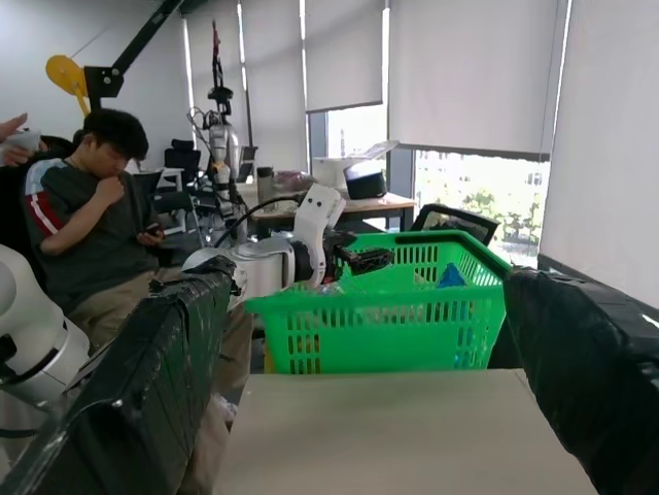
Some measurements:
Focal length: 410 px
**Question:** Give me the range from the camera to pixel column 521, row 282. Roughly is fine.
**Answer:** 4in.

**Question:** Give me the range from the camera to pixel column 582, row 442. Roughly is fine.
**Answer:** 3in.

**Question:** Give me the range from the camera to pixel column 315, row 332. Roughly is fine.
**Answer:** 23in.

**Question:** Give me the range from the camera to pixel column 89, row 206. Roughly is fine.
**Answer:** 47in.

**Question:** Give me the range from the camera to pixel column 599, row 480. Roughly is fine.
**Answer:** 3in.

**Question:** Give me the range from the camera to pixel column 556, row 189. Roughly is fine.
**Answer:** 49in.

